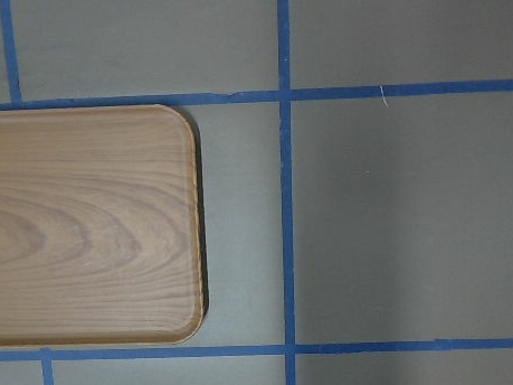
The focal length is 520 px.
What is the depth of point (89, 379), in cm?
51.9
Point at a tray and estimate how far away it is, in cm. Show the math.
Position in the image: (44, 227)
Endpoints: (41, 110), (46, 344)
Apparent span = sqrt((46 - 41)^2 + (344 - 110)^2) = 234 px
Real span: about 22.5 cm
Depth = focal length * real span / apparent span = 520 * 22.5 / 234 = 50.0 cm
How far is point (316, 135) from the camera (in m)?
0.467
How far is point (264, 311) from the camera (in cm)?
50.0
